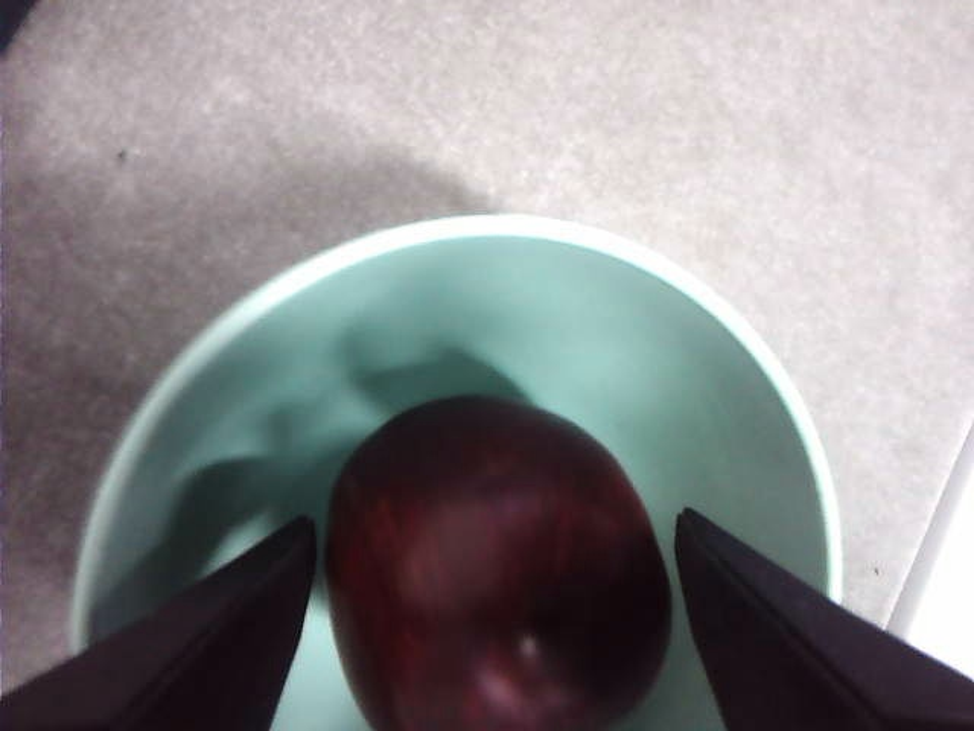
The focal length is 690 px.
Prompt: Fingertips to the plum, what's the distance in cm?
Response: Around 3 cm to the plum.

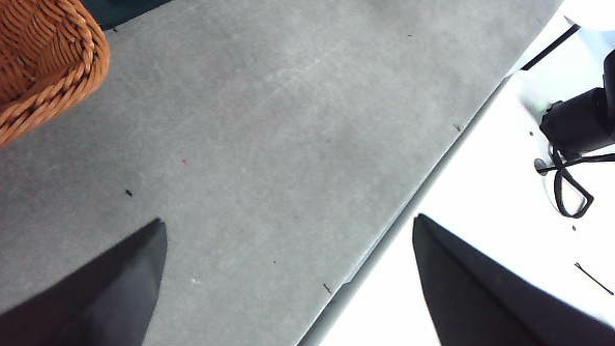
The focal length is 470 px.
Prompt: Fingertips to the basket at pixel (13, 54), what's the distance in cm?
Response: Around 26 cm to the basket.

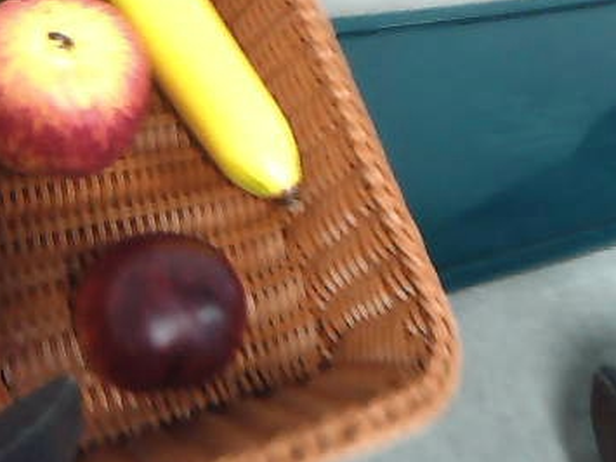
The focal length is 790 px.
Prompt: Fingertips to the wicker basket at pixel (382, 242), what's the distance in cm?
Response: Around 21 cm to the wicker basket.

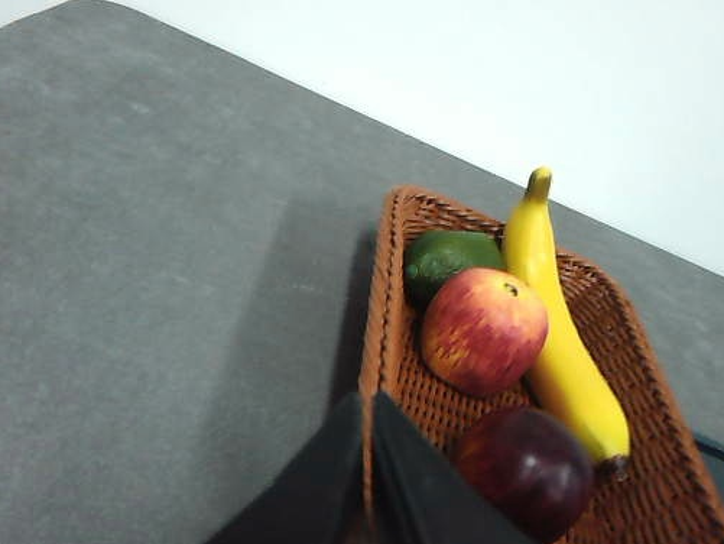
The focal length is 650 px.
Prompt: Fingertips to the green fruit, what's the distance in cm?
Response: Around 31 cm to the green fruit.

